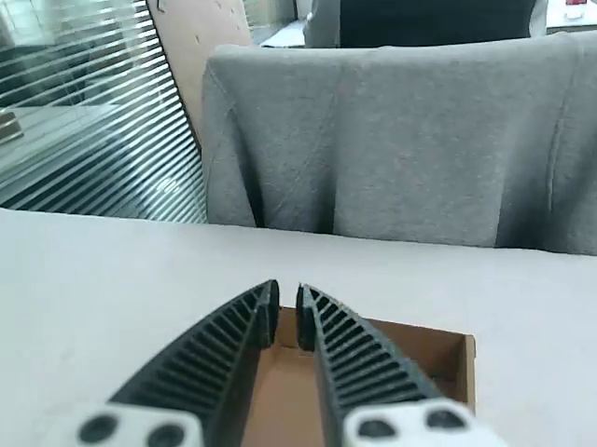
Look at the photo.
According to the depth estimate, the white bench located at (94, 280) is 44.3 cm from the camera.
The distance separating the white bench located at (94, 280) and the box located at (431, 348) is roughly 34.4 cm.
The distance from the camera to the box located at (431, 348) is 30.0 cm.
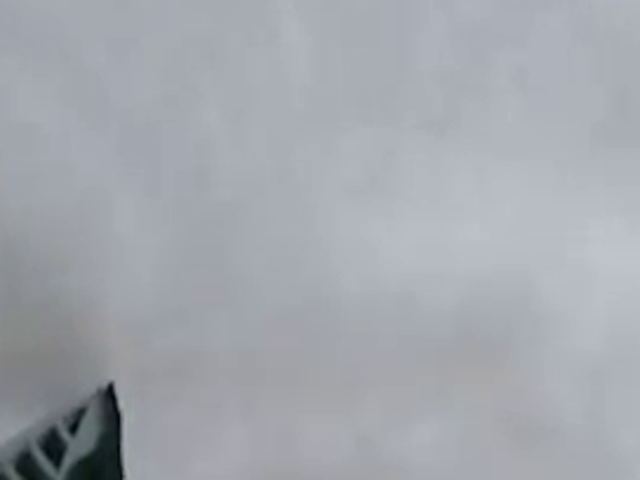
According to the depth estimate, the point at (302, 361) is 13.4 cm from the camera.
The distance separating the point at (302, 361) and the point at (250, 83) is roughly 3.5 cm.
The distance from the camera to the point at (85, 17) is 11.8 cm.
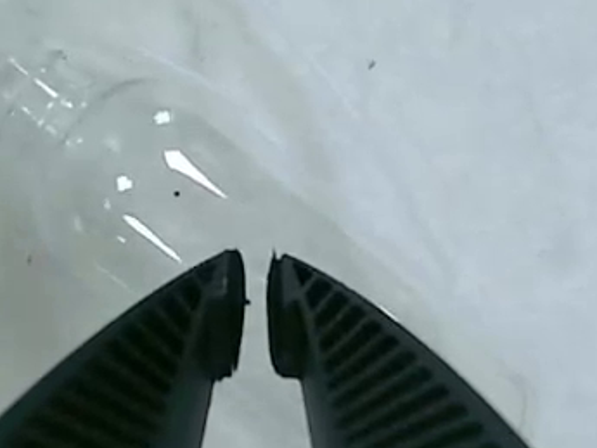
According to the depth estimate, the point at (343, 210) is 17.1 cm from the camera.
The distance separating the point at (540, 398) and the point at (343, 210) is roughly 6.8 cm.
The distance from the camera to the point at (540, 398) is 18.9 cm.
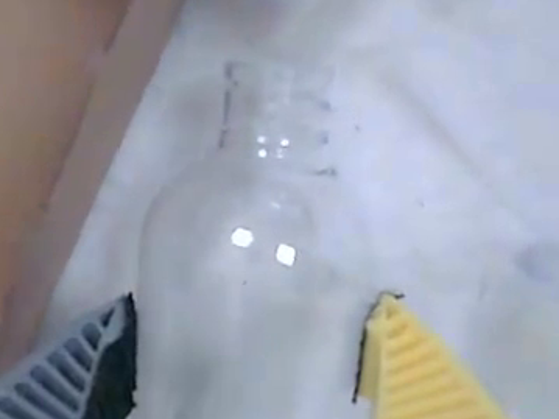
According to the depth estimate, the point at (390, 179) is 14.0 cm from the camera.
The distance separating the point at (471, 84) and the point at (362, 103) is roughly 2.0 cm.
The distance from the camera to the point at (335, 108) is 13.7 cm.
